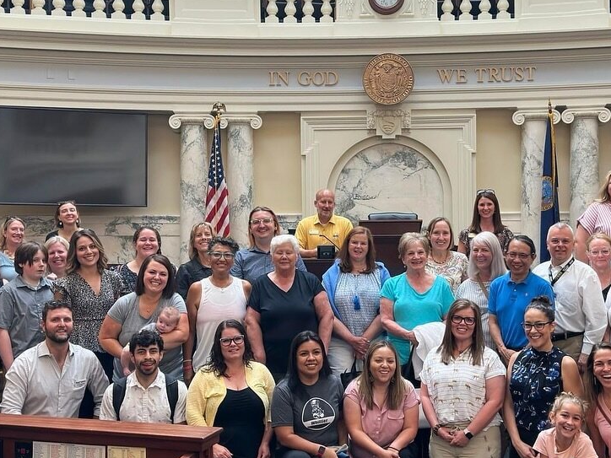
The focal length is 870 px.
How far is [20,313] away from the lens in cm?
501

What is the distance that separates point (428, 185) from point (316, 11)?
262 cm

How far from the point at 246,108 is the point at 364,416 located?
6349 mm

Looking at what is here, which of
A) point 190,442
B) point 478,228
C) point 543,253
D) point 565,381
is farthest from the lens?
point 543,253

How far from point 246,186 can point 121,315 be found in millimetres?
5639

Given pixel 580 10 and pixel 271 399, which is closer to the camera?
pixel 271 399

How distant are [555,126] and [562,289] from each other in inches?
224

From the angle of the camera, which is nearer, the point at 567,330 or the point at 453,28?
the point at 567,330

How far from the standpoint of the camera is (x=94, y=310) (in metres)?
5.15

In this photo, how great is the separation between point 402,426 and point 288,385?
2.27 feet

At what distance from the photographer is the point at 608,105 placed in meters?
10.1

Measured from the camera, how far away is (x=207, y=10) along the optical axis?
1058 cm

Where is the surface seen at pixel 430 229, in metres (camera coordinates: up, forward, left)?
(0.00, 5.86, -0.85)

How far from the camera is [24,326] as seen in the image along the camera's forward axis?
5.00 meters

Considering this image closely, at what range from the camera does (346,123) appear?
10.6 meters

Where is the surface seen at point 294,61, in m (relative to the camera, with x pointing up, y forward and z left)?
(2.01, 10.53, 0.12)

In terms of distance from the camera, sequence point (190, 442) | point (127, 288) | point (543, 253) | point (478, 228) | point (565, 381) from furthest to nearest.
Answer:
point (543, 253) → point (478, 228) → point (127, 288) → point (565, 381) → point (190, 442)

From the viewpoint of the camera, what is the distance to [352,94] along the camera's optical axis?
34.6ft

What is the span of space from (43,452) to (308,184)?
780 centimetres

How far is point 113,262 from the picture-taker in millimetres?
10841

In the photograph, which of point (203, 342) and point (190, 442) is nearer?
point (190, 442)

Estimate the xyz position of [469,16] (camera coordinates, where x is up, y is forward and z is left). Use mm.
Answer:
(2545, 10365, -1969)

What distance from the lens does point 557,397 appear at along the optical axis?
437cm
